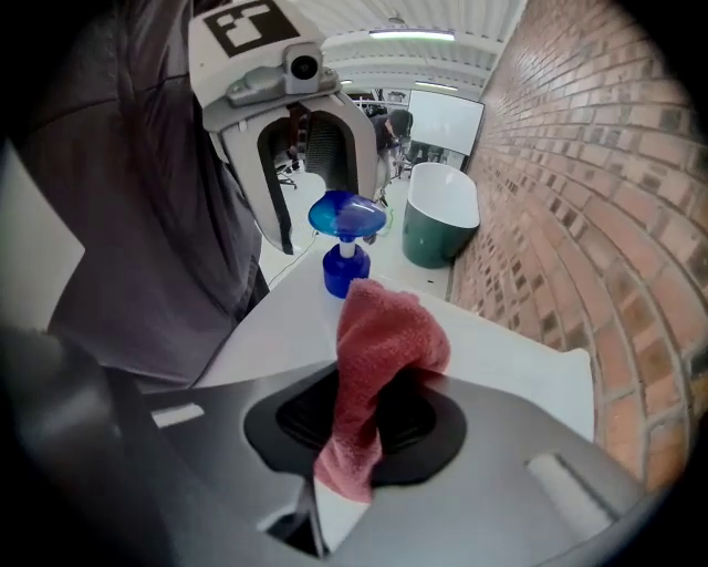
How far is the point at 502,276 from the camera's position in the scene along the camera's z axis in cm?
53.4

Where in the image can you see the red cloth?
(384, 341)

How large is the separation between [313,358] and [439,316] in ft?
0.548

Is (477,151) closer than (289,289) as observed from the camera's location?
No

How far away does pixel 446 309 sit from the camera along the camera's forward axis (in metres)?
0.213

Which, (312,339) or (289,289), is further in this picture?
(289,289)

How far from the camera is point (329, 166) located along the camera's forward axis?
0.426 feet

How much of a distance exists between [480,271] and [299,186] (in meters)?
2.827

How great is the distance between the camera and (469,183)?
1.396 m

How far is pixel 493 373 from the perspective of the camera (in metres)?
0.165

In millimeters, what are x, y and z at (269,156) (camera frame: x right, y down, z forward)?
(-54, -77, 84)

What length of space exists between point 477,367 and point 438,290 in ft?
3.926

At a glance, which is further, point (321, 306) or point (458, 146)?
point (458, 146)

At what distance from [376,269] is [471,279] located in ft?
2.447

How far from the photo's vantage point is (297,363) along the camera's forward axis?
163 mm

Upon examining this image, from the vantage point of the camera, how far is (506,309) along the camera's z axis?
1.453ft

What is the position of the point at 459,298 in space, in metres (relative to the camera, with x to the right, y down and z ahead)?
(0.629, 0.111, 0.928)

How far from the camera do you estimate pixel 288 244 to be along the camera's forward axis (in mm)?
99
